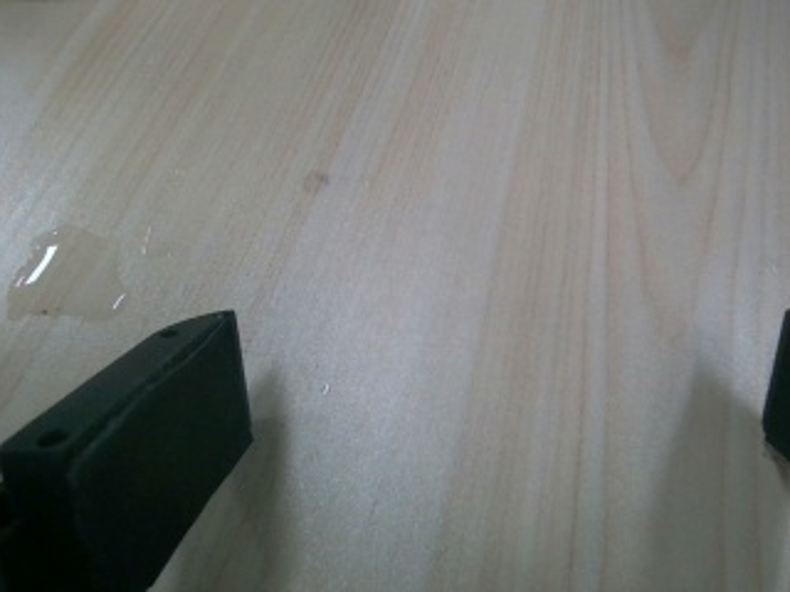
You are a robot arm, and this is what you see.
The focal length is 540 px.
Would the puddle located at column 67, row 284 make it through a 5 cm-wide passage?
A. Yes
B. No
A.
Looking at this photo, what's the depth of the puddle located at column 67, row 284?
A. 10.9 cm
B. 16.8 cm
A.
